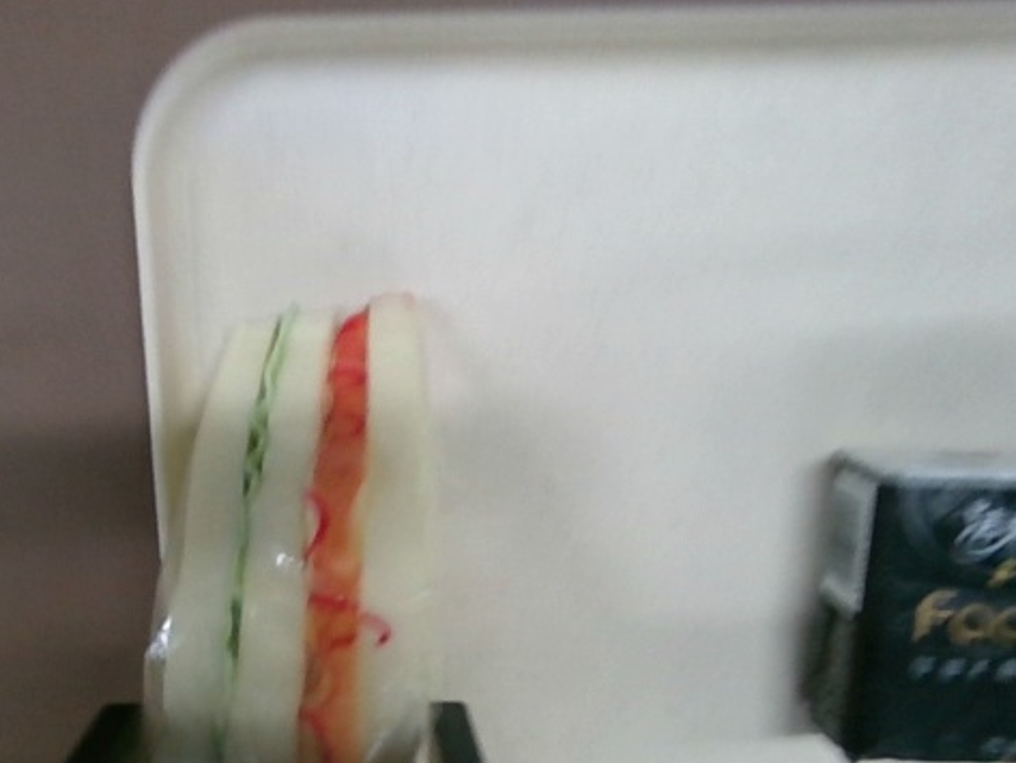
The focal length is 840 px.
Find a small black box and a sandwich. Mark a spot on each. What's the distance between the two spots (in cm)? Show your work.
Small black box: at (954, 635), depth ~ 19.4 cm
Sandwich: at (295, 622), depth ~ 15.3 cm
Offset in the image plane ~ 15.1 cm
Depth offset = 19.4 - 15.3 = 4.1 cm
Straight-line distance = sqrt(offset in the image plane**2 + depth offset**2) = sqrt(15.1**2 + 4.1**2) = 15.6 cm
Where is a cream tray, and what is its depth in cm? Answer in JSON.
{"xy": [664, 258], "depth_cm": 20.2}
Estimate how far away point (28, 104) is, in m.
0.200
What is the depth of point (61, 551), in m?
0.223
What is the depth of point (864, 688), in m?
0.200
